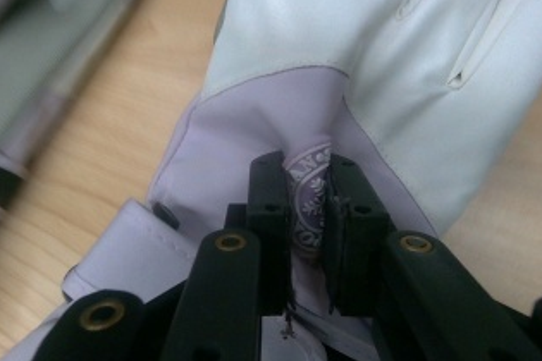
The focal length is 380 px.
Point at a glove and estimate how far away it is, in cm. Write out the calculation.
Pixel: (382, 62)
Edges: (212, 60), (466, 201)
Span in pixels = √((466 - 212)² + (201 - 60)²) = 291 px
Actual span ≈ 10.0 cm
Distance = focal length · actual span / span in pixels = 380 · 10.0 / 291 = 13.1 cm
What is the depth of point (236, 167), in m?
0.116
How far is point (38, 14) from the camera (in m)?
0.187
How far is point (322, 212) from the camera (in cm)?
9.8
